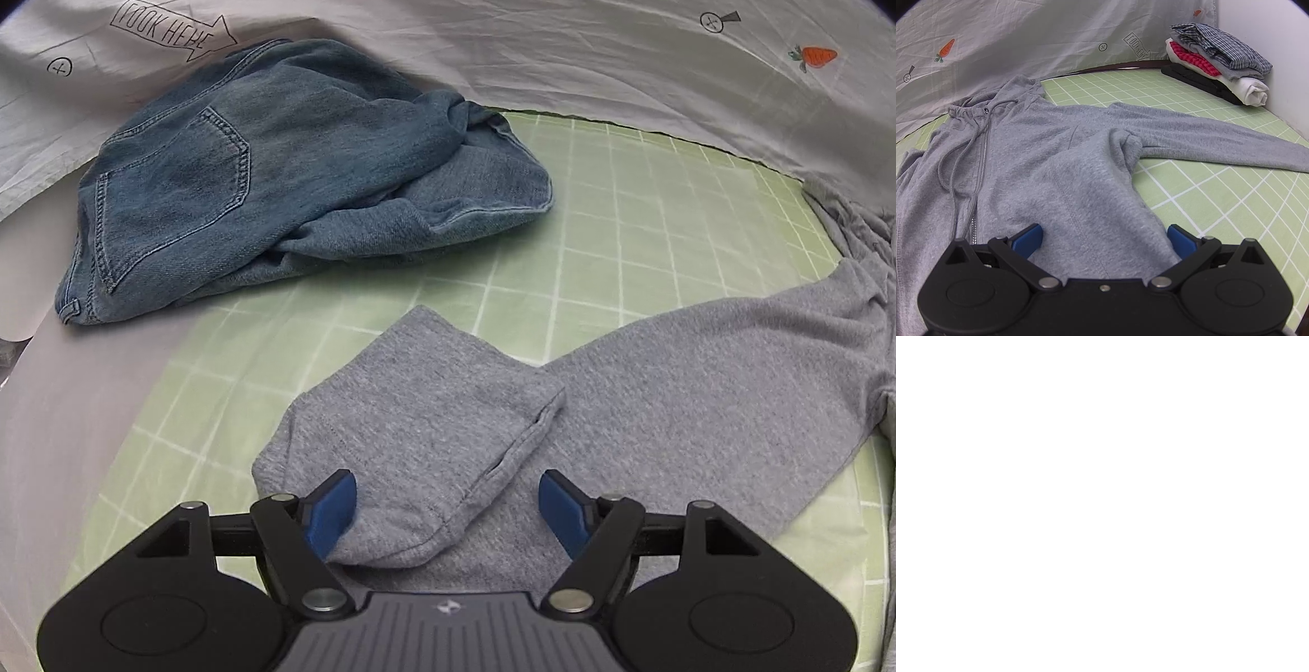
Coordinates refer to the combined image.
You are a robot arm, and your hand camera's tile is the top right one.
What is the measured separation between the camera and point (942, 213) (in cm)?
14.2

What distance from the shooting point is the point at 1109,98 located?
0.36 metres

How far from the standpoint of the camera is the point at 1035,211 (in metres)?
0.15

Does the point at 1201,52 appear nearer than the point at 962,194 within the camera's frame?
No

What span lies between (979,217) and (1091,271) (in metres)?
0.11

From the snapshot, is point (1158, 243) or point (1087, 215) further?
point (1087, 215)

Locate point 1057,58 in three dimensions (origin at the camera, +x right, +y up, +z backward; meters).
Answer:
(-0.139, 0.338, -0.449)

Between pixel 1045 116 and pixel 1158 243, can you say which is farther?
pixel 1045 116

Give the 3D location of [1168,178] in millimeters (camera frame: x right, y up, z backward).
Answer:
(67, 0, -204)

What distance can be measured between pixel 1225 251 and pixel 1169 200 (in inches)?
4.33

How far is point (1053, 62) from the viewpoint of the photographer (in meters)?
0.46

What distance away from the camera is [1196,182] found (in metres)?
0.20

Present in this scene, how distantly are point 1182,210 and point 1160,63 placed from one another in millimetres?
618

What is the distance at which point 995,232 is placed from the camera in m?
0.13

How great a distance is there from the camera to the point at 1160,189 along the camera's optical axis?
0.632ft

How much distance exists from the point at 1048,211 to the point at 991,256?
0.259 ft

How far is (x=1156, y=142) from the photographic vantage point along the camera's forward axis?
22.7 cm
